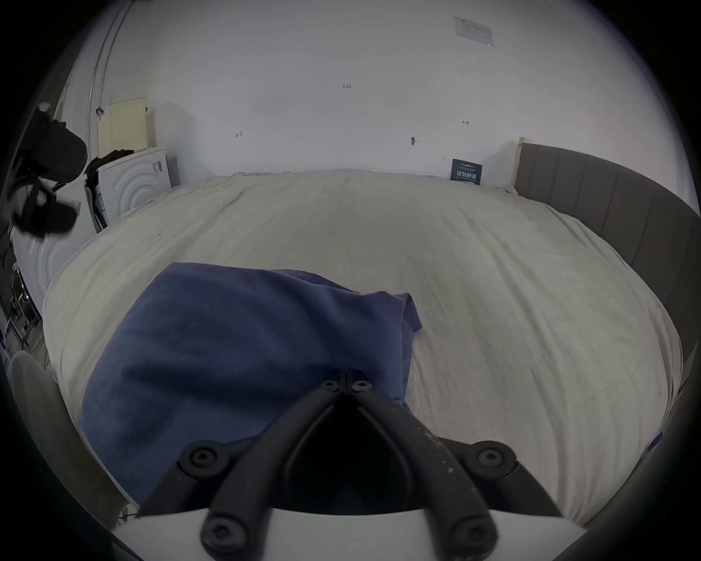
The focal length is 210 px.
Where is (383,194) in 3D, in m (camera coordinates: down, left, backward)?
(-0.198, -0.076, -0.446)

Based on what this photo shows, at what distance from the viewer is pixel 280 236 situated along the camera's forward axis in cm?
26.6

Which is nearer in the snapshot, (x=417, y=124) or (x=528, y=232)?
(x=528, y=232)

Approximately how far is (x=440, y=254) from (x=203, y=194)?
0.760 m

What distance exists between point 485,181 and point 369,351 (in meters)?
1.240

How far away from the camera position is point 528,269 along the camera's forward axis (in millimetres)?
217

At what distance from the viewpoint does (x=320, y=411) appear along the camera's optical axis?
0.069m

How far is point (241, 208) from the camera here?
374mm

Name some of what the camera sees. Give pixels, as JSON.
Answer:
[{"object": "grey padded headboard", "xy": [606, 212]}, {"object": "shirt", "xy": [235, 341]}]

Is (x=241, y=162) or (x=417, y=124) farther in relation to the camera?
(x=241, y=162)

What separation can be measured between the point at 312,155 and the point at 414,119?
56.6 cm

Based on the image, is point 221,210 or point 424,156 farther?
point 424,156

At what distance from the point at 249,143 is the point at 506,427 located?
1427mm

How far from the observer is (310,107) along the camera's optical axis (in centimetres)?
81.6

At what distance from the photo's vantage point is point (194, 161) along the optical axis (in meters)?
1.012

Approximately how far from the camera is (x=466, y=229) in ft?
1.006

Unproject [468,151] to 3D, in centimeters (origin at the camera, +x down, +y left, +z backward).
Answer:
(-68.5, -62.0, -83.8)

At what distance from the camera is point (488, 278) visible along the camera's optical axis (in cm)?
20.3
